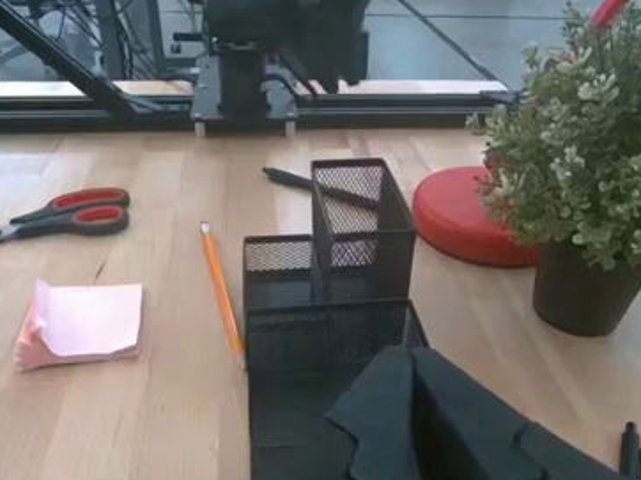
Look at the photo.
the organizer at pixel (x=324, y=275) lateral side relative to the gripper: left
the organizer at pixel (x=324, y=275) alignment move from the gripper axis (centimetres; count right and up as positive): (-2.8, -7.4)
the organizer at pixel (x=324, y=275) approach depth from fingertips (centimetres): 26.5
